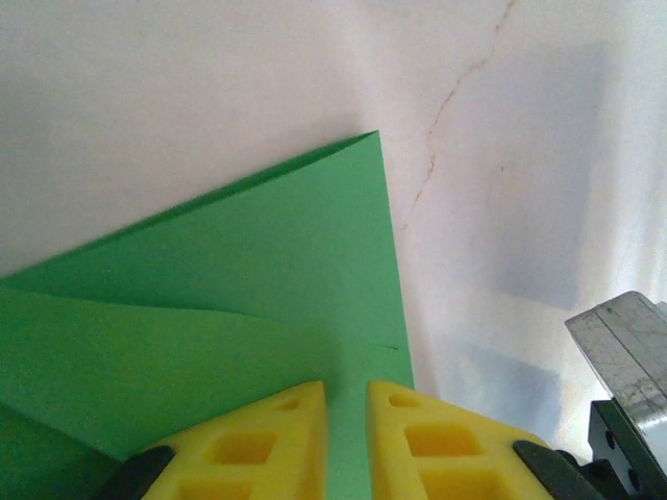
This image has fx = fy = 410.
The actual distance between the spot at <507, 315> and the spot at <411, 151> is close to 9.6 centimeters.
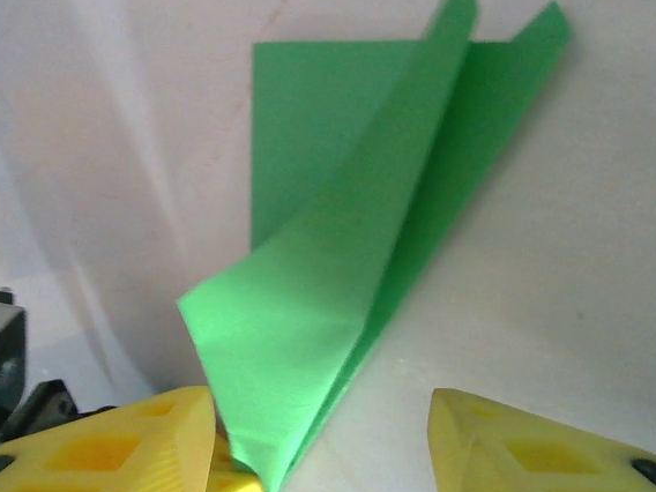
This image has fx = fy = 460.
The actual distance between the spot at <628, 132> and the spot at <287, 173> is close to 9.0 centimeters.
